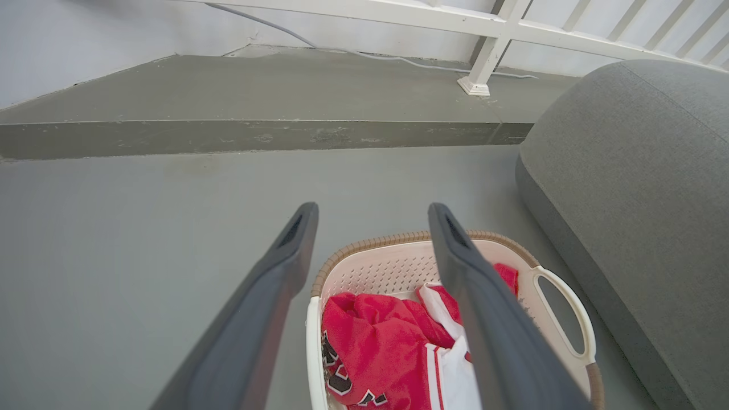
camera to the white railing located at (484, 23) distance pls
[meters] about 0.587 meters
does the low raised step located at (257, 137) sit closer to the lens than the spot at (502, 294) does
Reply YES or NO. NO
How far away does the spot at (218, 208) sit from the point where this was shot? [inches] about 17.7 inches
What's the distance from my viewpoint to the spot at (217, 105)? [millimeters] about 499 millimeters
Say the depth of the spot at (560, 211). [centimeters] about 44.9 centimeters
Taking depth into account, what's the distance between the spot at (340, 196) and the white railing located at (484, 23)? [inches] about 19.2 inches
